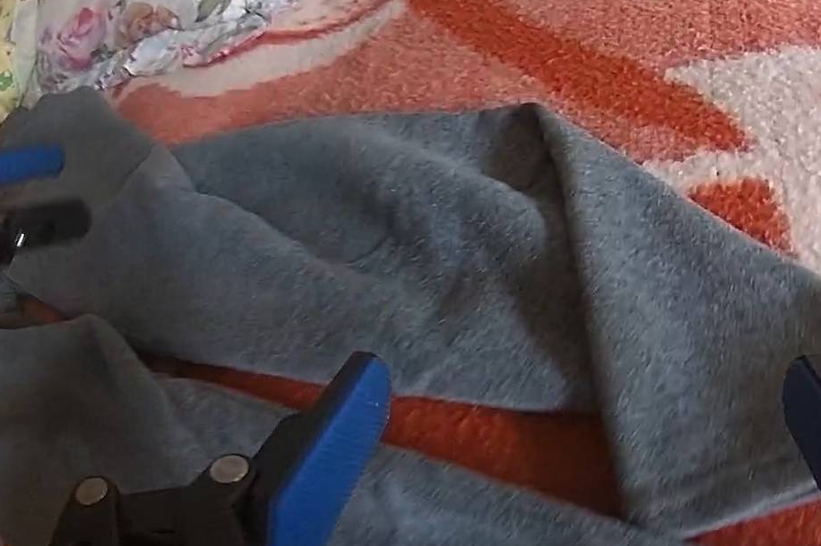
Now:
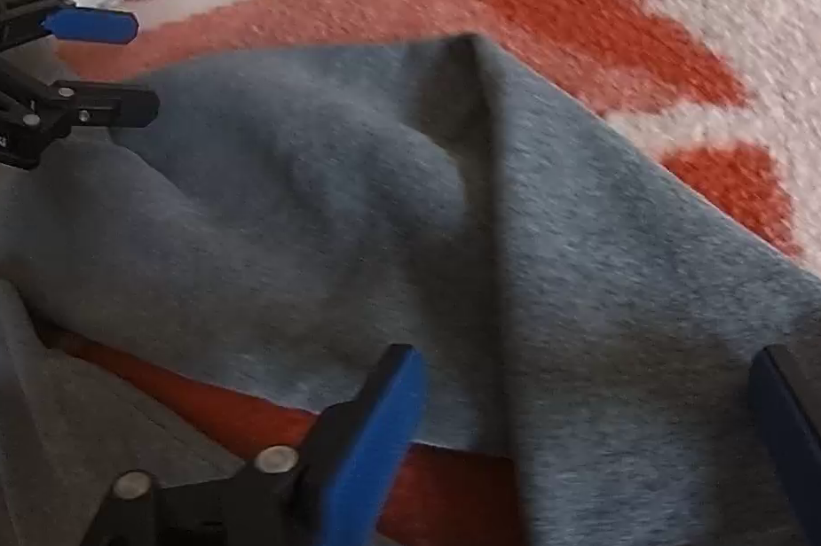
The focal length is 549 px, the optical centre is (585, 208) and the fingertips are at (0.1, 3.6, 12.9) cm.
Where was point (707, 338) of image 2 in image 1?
[731, 314]
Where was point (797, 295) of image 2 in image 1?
[794, 280]
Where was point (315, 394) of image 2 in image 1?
[436, 381]
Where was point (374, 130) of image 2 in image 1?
[467, 180]
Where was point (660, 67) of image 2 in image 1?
[681, 124]
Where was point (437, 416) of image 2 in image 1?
[538, 385]
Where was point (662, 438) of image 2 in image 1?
[704, 384]
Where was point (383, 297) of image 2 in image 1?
[485, 306]
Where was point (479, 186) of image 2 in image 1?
[555, 219]
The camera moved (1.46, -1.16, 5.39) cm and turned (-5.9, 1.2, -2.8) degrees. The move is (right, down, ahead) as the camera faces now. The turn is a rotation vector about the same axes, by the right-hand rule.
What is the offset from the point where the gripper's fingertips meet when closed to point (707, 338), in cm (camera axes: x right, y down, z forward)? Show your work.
Match in image 1: (731, 314)
Lens distortion: small
Without the rotation = (731, 314) rotated by (5.9, -1.2, 2.8) degrees = (713, 262)
Parallax in y = 262 − 338 = -76 px
Pixels from centre = 262 − 208 = 54 px
Depth = (focal length × move down − pixels from centre × move ahead) / parallax = (549 × (-1.16) − 54 × 5.39) / (-76) = (-636.84 − 291.06) / (-76) = -927.9 / (-76) = 12.2 cm
Right of the camera = (x − centre x) × depth / focal length = (707 − 585) × 12.2 / 549 = 2.7 cm
Down from the camera = (y − centre y) × depth / focal length = (338 − 208) × 12.2 / 549 = 2.9 cm
Offset = (right, down, depth) − fingertips = (2.7, 2.9, 12.2) − (0.1, 3.6, 12.9) = (2.6, -0.7, -0.7) cm
Would closing now pinch that exact spot? maybe
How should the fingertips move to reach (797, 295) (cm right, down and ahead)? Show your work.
Match in image 1: (794, 280)
Lens distortion: small
Without the rotation = (794, 280) rotated by (5.9, -1.2, 2.8) degrees = (777, 232)
Parallax in y = 232 − 295 = -63 px
Pixels from centre = 232 − 208 = 24 px
Depth = (focal length × move down − pixels from centre × move ahead) / parallax = (549 × (-1.16) − 24 × 5.39) / (-63) = (-636.84 − 129.36) / (-63) = -766.2 / (-63) = 12.2 cm
Right of the camera ≈ 5.0 cm
Down from the camera ≈ 2.1 cm
Offset = (right, down, depth) − fingertips = (5.0, 2.1, 12.2) − (0.1, 3.6, 12.9) = (4.9, -1.5, -0.7) cm
Would closing now pinch that exact spot? maybe
